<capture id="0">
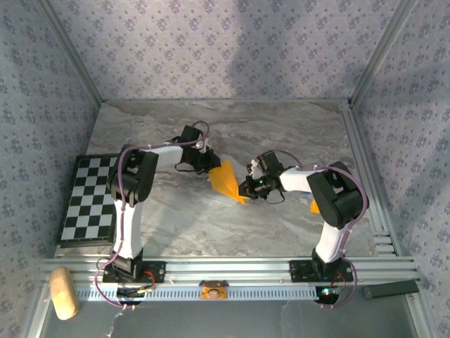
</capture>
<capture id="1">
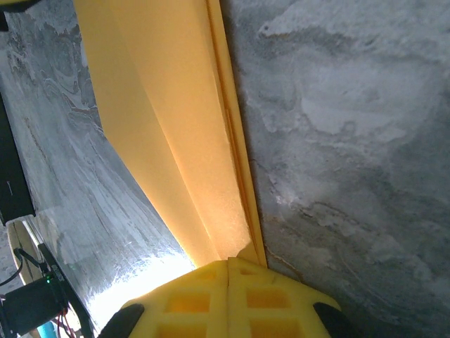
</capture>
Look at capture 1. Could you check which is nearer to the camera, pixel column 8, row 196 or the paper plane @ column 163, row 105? the paper plane @ column 163, row 105
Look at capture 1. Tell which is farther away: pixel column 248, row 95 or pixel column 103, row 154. pixel column 103, row 154
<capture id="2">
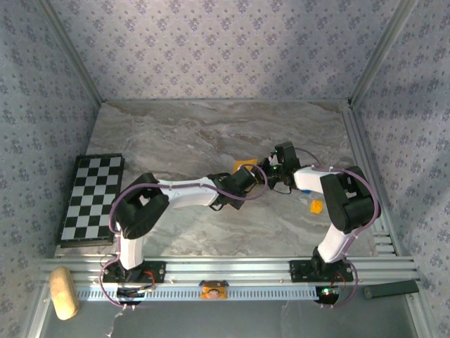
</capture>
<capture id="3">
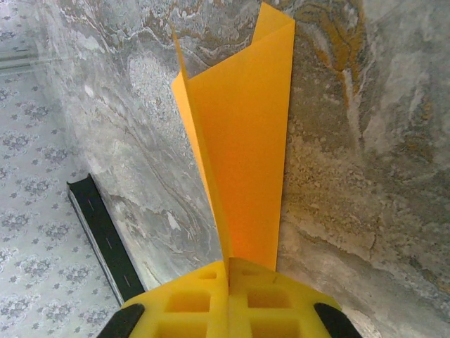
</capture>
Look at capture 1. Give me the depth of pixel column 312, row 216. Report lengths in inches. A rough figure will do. 3 inches
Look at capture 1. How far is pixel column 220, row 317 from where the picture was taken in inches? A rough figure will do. 2 inches
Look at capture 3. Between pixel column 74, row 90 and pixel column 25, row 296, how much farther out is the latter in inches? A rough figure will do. 9 inches
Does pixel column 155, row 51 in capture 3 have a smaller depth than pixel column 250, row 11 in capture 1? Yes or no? no
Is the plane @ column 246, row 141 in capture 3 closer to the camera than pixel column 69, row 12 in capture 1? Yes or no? yes
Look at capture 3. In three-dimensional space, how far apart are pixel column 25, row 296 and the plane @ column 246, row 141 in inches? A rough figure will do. 29 inches
